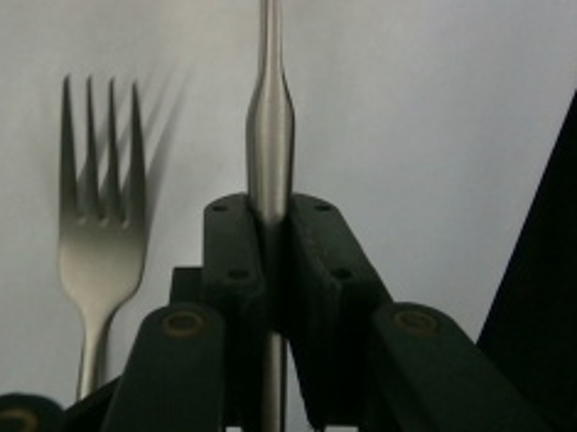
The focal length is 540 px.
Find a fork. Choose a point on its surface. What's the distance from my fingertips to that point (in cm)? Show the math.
Where the fingertips would meet: at (268, 237), depth: about 11.4 cm
Fork: at (101, 239), depth: about 14.8 cm
Ahead = object depth - fingertip depth = 14.8 - 11.4 = 3.4 cm
Right of the fingertips: about -4.3 cm
Down from the fingertips: about 0.3 cm
Total distance = sqrt(ahead^2 + right^2 + down^2) = sqrt(3.4^2 + (-4.3)^2 + 0.3^2) = 5.5 cm
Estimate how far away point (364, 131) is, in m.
0.15
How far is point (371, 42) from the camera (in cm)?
15.4
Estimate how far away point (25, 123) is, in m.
0.15
